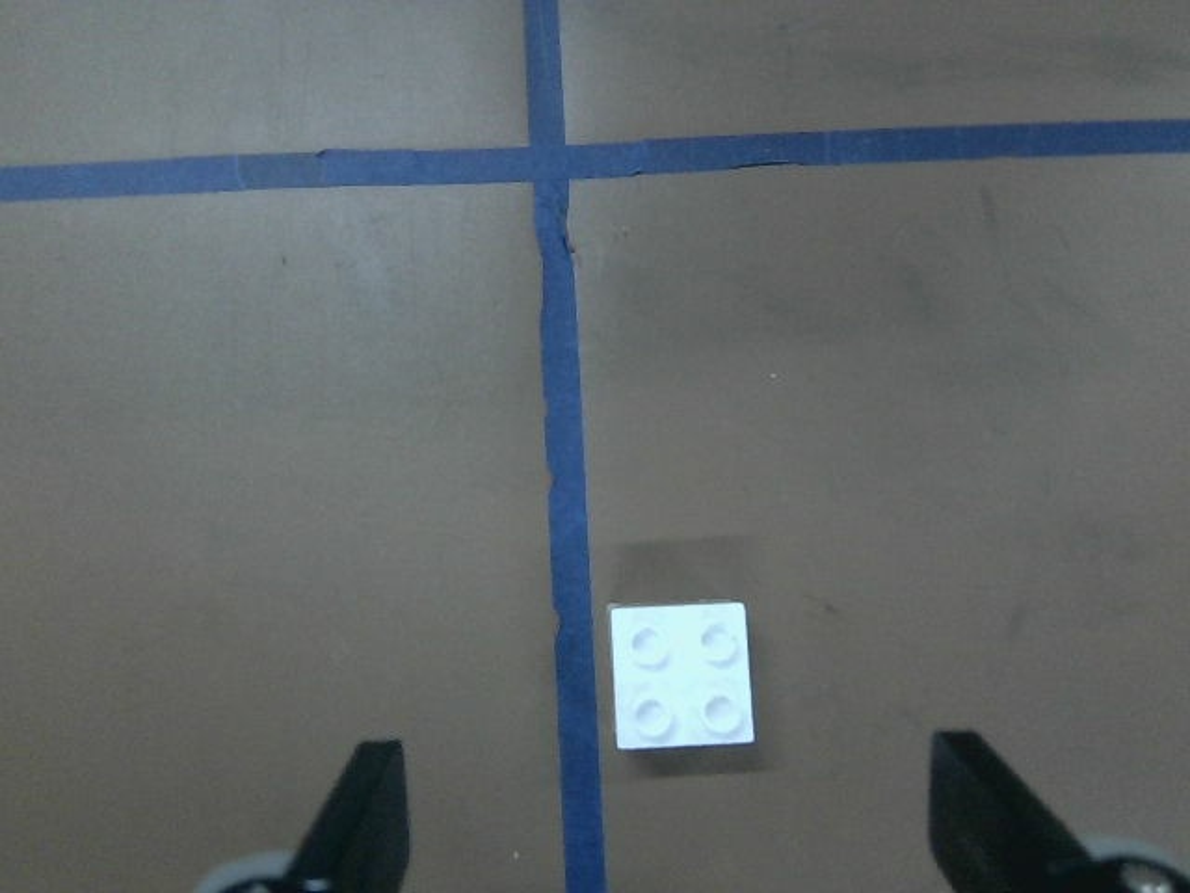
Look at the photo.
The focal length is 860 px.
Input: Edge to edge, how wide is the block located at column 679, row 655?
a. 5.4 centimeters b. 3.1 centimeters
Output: b
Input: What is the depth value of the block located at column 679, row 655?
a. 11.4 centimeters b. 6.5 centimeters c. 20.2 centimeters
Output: c
